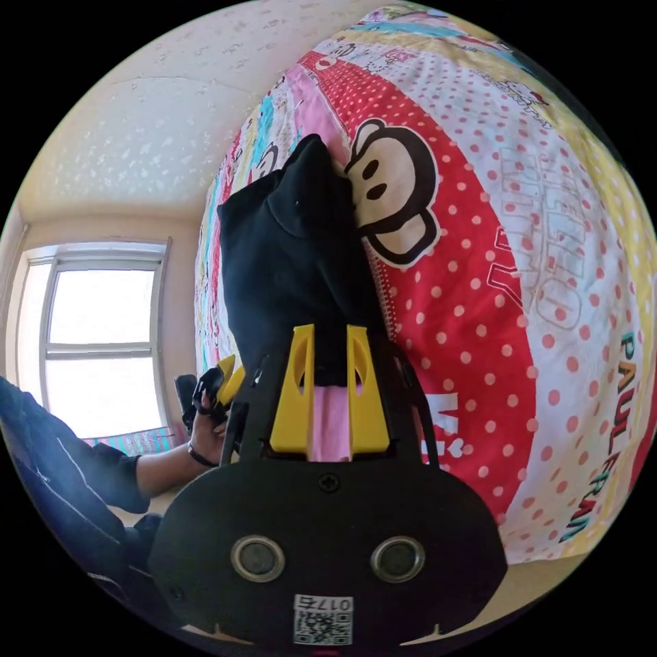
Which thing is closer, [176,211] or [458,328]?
[458,328]

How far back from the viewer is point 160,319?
1.13 metres

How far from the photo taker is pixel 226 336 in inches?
17.92

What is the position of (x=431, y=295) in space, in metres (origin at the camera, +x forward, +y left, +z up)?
(0.115, -0.068, 0.026)

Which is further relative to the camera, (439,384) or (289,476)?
(439,384)

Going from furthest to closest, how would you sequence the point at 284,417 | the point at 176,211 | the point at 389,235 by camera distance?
the point at 176,211 > the point at 389,235 > the point at 284,417

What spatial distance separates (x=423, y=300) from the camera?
11.8 centimetres

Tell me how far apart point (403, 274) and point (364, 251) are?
0.04 meters

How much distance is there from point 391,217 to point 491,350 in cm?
12.3

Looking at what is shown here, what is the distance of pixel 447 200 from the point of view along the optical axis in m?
0.10

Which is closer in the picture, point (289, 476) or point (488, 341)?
point (289, 476)

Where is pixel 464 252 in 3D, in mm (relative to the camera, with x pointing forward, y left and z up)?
(99, -87, 53)

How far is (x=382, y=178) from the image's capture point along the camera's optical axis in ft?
0.45

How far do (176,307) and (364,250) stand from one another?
1.64 meters

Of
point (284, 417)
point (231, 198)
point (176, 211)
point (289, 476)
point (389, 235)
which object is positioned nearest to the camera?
point (289, 476)

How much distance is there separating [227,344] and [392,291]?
44.7 centimetres

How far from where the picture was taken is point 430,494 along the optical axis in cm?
3.8

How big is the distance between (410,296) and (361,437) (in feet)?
0.33

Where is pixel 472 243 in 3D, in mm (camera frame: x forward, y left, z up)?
(94, -92, 58)

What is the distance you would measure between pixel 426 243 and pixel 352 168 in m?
0.14

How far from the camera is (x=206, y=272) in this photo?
2.485 ft

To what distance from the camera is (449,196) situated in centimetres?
10.0

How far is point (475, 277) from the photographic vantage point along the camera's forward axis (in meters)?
0.10
